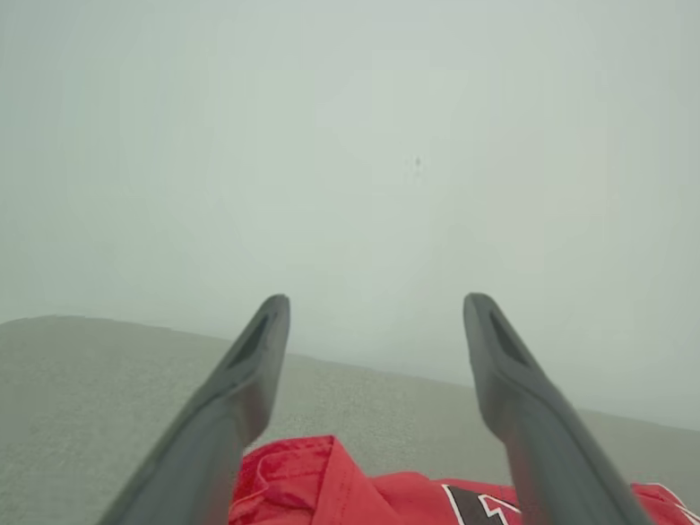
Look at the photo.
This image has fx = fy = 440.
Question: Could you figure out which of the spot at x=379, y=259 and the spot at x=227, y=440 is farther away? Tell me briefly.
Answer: The spot at x=379, y=259, I'd say.

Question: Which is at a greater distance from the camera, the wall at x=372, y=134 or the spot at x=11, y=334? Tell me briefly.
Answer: It would be the wall at x=372, y=134.

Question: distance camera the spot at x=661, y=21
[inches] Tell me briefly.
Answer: Looks like 22.7 inches.

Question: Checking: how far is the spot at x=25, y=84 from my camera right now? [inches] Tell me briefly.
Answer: The spot at x=25, y=84 sits about 23.2 inches away.

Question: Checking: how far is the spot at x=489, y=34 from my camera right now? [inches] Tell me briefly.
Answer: Depth: 22.8 inches.

